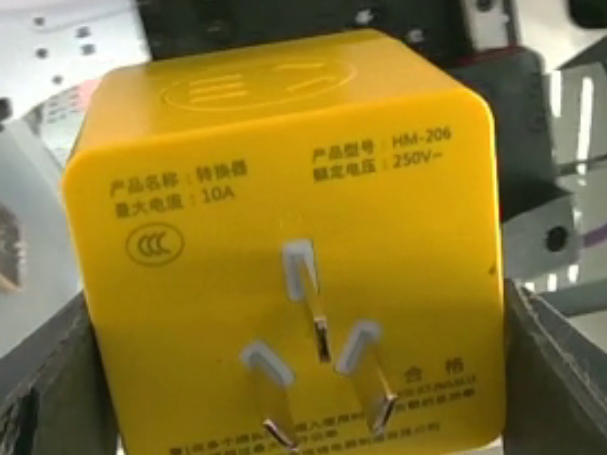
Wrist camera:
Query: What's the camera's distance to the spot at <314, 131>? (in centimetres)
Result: About 11.5 cm from the camera.
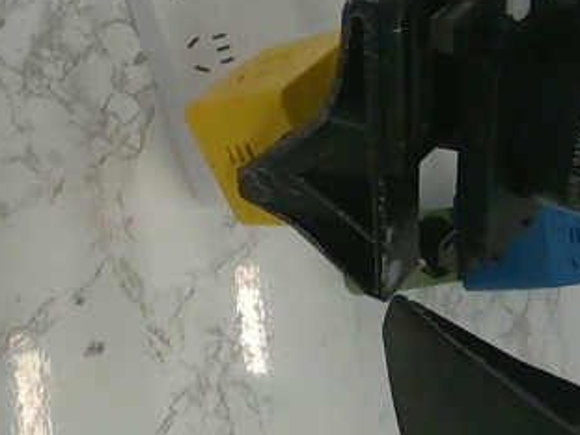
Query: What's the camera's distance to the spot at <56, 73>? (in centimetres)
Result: About 34.5 cm from the camera.
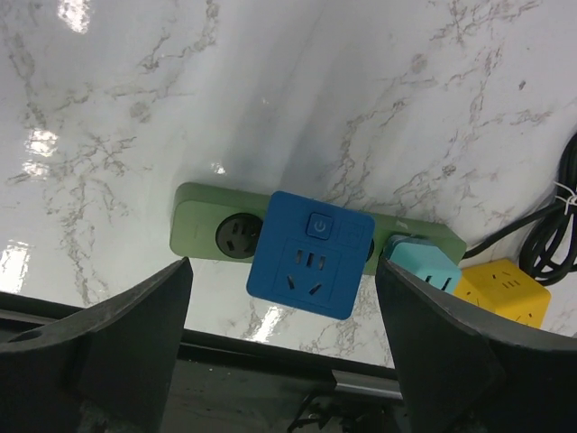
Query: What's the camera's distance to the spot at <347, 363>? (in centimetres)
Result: About 40.1 cm from the camera.
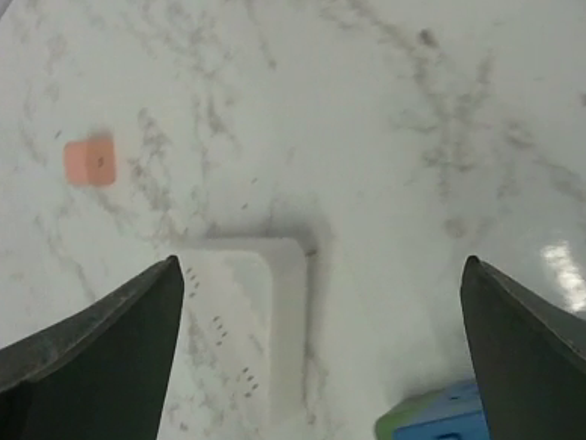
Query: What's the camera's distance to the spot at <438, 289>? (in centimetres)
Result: About 34.0 cm from the camera.
